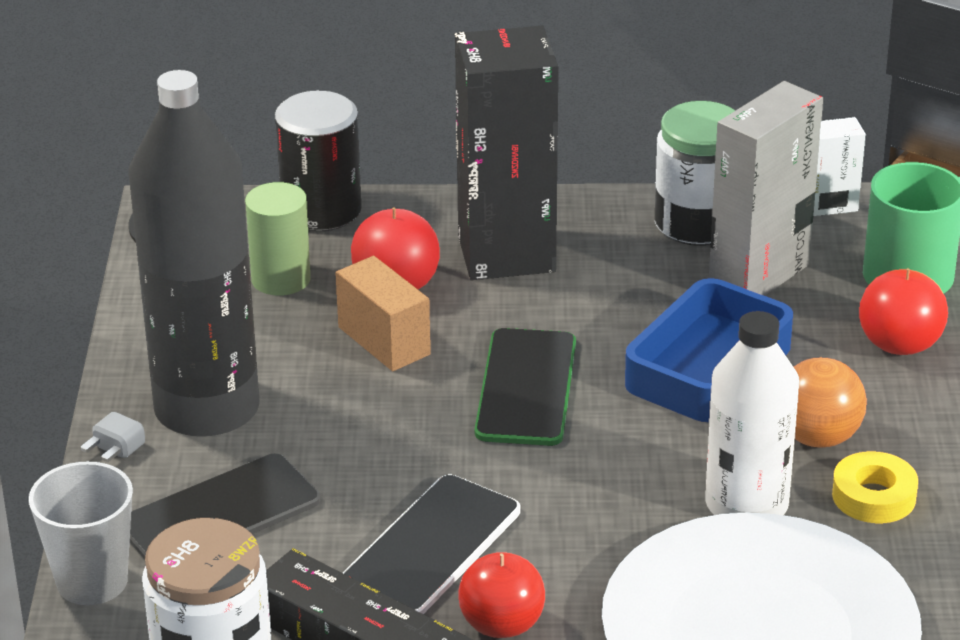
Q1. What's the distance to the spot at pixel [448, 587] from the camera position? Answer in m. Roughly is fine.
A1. 1.9 m

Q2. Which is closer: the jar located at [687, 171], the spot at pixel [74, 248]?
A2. The jar located at [687, 171]

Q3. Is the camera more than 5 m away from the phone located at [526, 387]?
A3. No

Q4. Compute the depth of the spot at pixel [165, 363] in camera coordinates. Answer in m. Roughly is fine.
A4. 2.0 m

